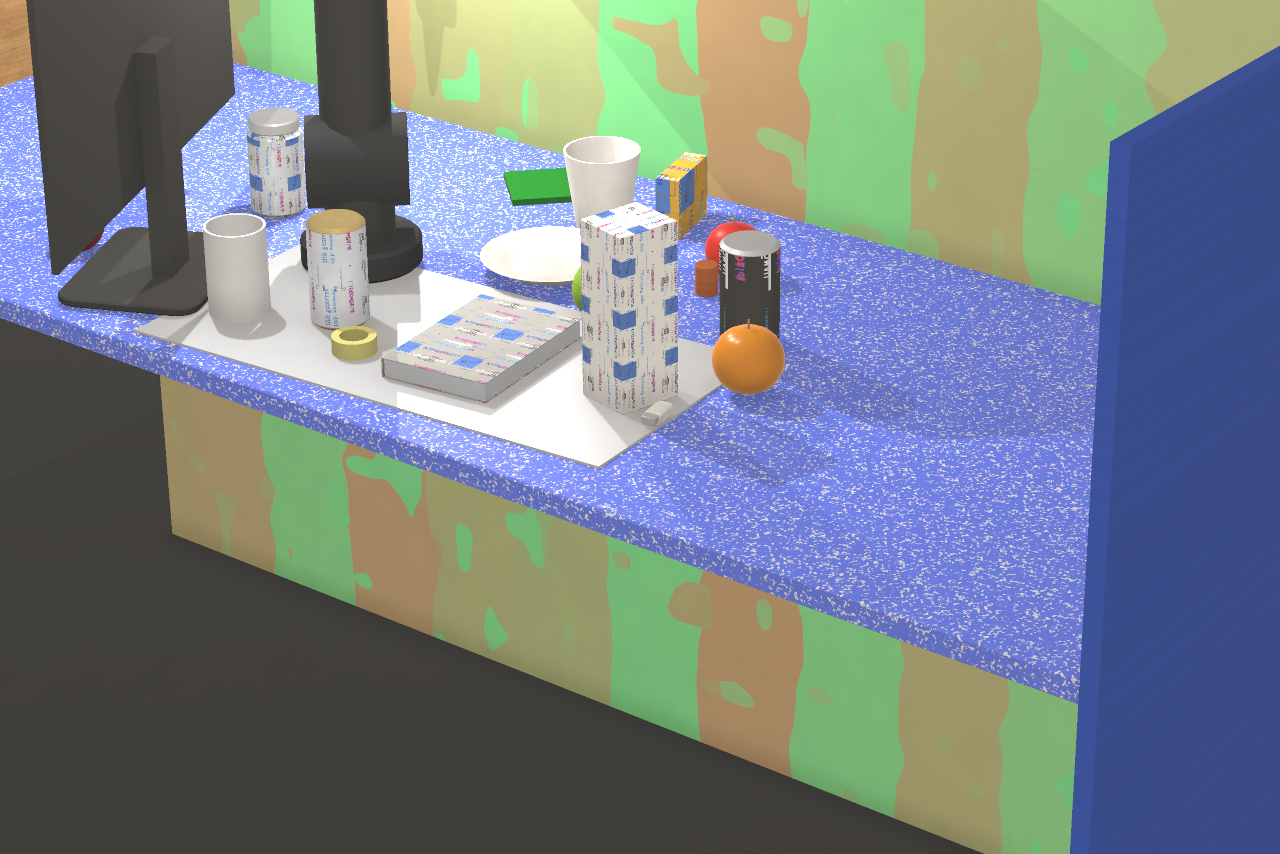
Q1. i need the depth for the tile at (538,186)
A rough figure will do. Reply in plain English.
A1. 4.1 metres or so.

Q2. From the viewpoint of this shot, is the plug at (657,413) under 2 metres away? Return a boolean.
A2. false

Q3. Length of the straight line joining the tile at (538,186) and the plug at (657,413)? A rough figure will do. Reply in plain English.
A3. 0.7 metres

